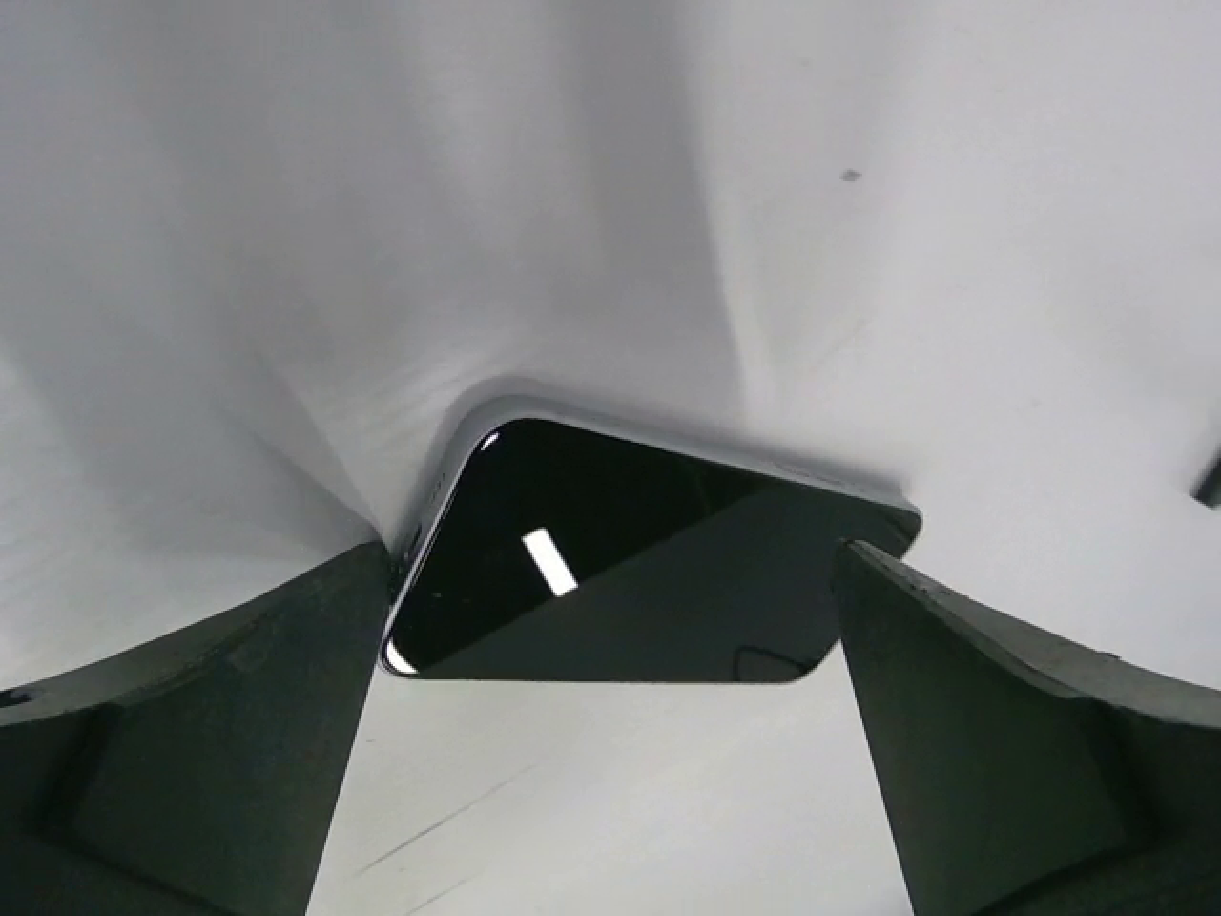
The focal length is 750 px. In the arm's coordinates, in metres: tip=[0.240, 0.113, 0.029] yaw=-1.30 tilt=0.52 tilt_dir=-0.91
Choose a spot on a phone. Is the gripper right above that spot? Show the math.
Phone: pixel (630, 554)
Where the gripper would land: (575, 511)
Gap right in the picture ≈ 0.012 m
Gap up in the picture ≈ -0.019 m
Picture right, in the arm's axes = (cos(yaw), sin(yaw)) = (cos(-1.30), sin(-1.30)) = (0.267, -0.964)
Picture up, in the arm's axes = (-sin(yaw), cos(yaw)) = (0.964, 0.267)
Move = gap right * picture right + gap up * picture up = 0.012 * (0.267, -0.964) + (-0.019) * (0.964, 0.267) = (-0.015, -0.017) m
New position = tip + move = (0.240, 0.113) + (-0.015, -0.017) = (0.225, 0.096) m
Length of the move = sqrt((-0.015)^2 + (-0.017)^2) = 0.023 m
Lined up (within 0.02 m)? 0.023 >= 0.02, so no
